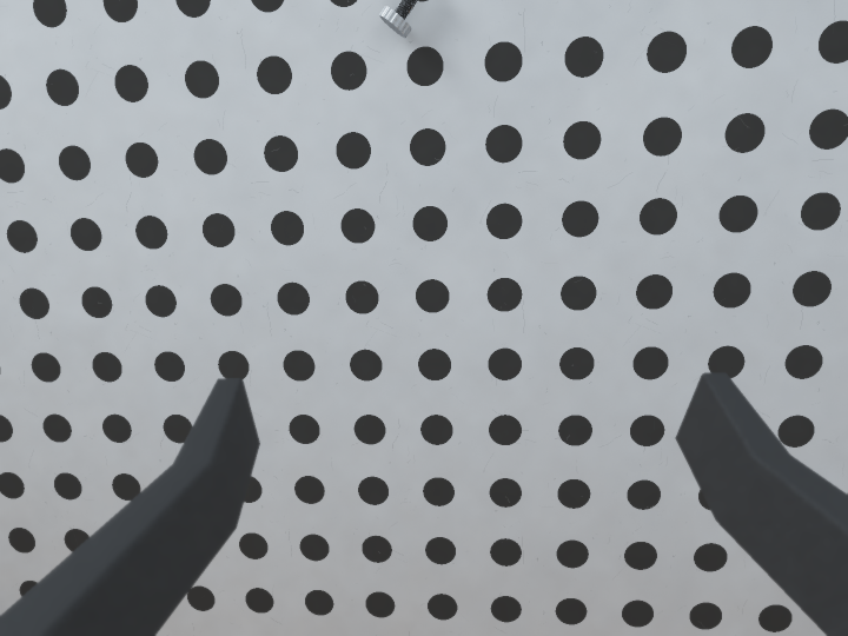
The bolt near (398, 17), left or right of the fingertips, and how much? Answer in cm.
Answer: 1.9 centimeters to the left
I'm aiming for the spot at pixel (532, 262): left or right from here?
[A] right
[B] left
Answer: A
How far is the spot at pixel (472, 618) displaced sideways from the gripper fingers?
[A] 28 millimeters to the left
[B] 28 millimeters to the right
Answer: B
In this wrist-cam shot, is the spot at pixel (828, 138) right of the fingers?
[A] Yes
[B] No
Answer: A
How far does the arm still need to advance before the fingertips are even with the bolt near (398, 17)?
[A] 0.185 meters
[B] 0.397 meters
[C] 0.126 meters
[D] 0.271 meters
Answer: D
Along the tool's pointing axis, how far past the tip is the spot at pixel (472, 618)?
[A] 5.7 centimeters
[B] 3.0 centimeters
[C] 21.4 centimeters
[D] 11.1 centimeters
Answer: D
